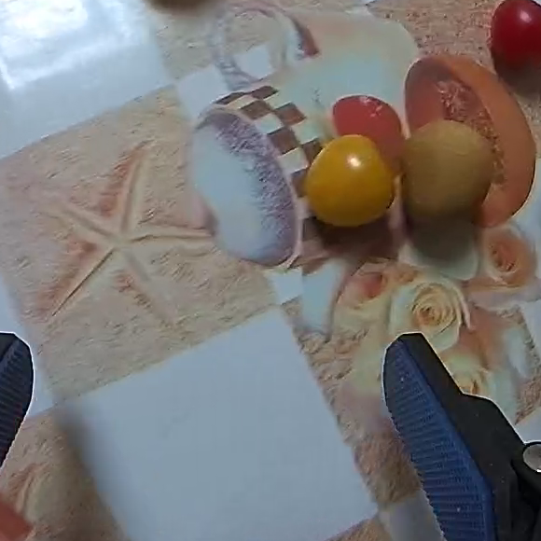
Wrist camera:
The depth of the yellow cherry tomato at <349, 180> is 136 mm.
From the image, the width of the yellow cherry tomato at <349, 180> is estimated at 22 mm.
